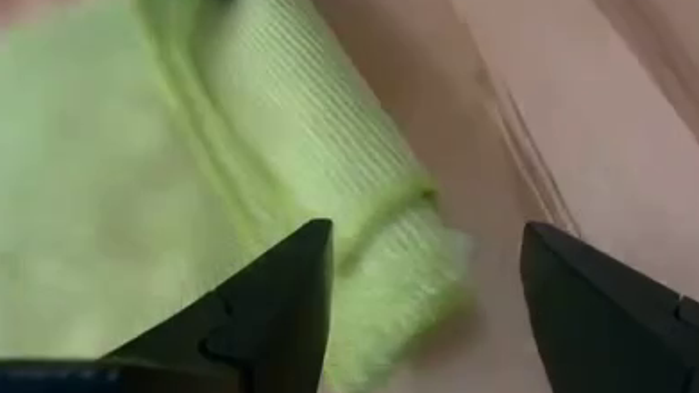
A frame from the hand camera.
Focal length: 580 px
**Operator check: the short roll located at <328, 129> left or right of TCP?**
left

**Distance of the short roll located at <328, 129> from the lens?**
14.1 centimetres

